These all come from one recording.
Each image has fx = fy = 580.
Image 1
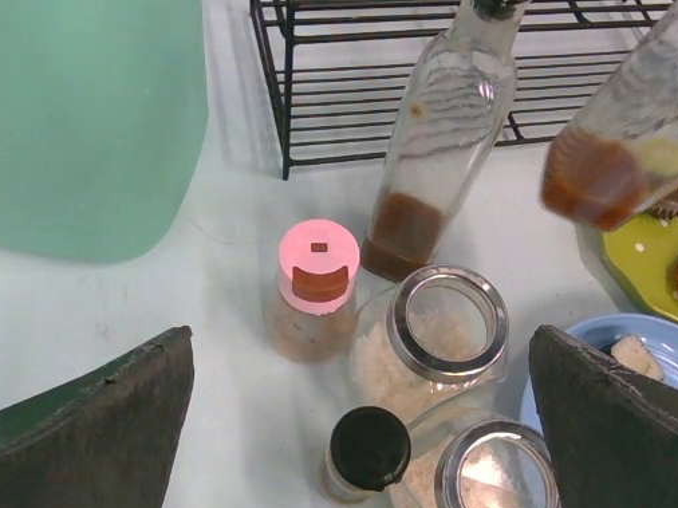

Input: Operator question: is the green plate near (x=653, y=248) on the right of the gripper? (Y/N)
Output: Y
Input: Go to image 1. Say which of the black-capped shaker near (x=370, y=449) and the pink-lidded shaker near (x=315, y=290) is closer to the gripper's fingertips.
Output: the black-capped shaker
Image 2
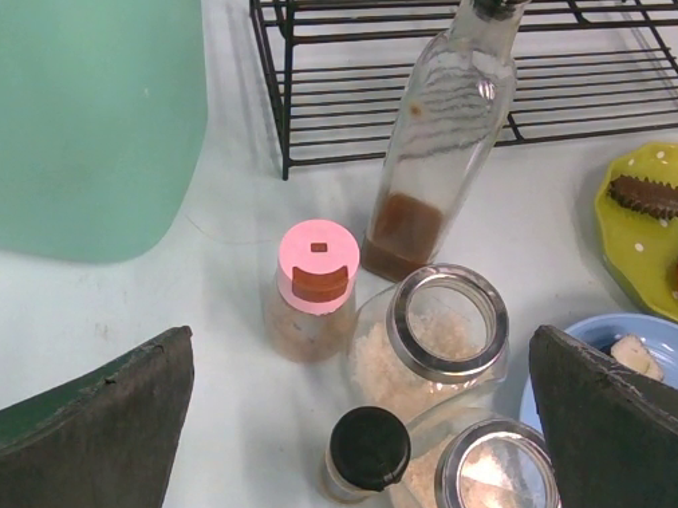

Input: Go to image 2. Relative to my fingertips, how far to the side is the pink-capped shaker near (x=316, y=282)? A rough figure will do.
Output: 3 cm left
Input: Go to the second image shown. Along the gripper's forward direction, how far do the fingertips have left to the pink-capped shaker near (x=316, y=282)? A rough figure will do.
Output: roughly 12 cm
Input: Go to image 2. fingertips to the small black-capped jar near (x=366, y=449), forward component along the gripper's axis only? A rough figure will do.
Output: roughly 3 cm
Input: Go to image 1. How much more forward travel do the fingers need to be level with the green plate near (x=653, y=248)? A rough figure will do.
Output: roughly 24 cm
